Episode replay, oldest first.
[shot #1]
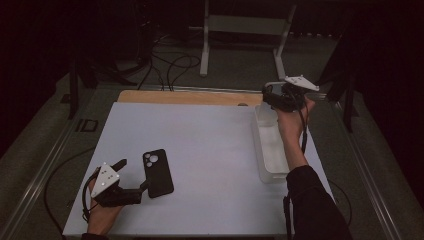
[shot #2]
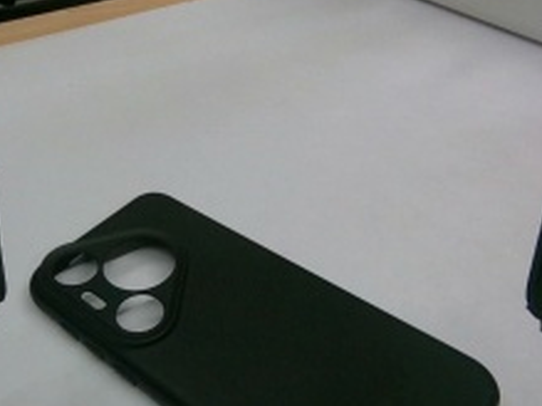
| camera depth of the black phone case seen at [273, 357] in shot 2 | 186 millimeters. |
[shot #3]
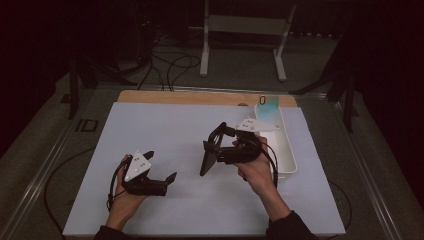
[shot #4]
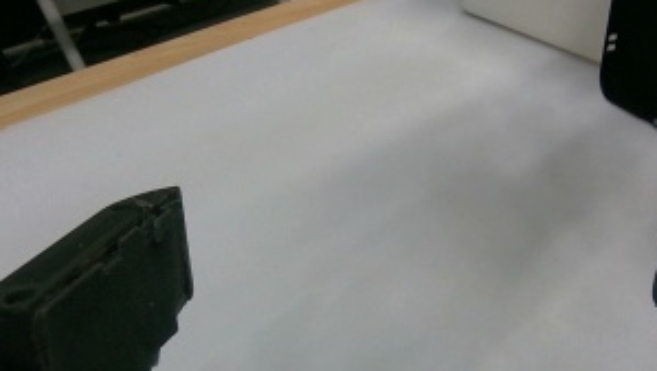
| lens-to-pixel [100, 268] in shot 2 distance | 211 millimeters. |
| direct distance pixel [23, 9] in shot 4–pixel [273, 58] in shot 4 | 1477 millimeters. |
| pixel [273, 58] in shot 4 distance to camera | 399 millimeters. |
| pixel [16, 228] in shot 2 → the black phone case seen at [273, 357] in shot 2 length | 133 millimeters. |
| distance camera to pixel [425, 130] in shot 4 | 308 millimeters. |
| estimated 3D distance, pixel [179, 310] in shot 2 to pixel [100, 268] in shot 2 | 39 millimeters. |
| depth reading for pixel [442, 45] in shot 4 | 392 millimeters. |
